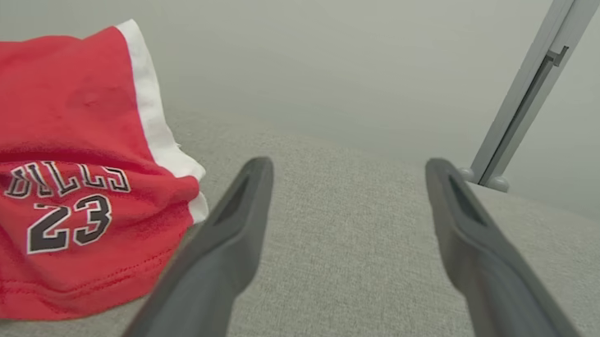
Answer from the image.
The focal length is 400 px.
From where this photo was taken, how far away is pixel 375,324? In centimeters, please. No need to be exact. The depth is 25 centimeters.
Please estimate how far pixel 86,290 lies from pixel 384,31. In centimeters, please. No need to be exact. It comes to 55 centimeters.
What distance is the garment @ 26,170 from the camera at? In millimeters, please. 213 millimeters, roughly.
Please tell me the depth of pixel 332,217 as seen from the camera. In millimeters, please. Pixel 332,217 sits about 323 millimeters away.
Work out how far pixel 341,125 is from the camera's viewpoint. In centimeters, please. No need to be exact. 73 centimeters or so.
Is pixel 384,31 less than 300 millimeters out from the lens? No.
